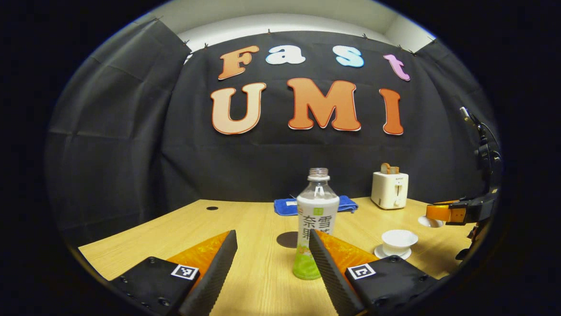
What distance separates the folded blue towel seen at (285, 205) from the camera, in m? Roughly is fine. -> It's roughly 0.63 m from the lens.
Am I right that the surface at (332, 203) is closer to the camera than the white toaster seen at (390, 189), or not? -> Yes
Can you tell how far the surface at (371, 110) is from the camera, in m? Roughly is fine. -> 0.68 m or so.
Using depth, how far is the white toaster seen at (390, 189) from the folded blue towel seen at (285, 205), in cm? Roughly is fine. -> roughly 47 cm
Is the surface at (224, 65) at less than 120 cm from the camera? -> Yes
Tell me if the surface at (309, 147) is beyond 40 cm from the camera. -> Yes
